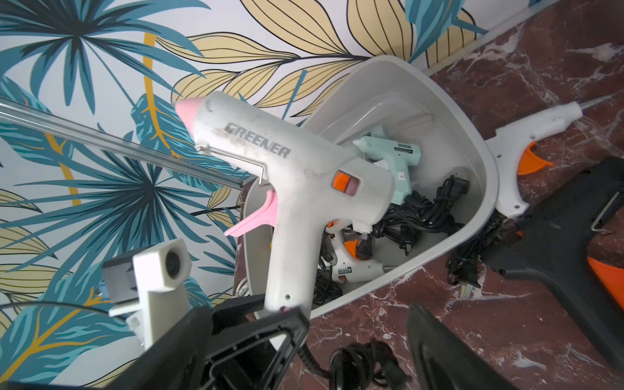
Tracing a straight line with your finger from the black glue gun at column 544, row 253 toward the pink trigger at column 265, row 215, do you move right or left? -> left
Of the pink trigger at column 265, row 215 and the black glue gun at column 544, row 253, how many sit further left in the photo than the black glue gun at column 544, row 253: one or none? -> one
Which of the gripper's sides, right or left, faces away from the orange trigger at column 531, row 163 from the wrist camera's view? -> left
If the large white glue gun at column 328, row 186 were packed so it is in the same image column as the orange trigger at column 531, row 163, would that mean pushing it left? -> no
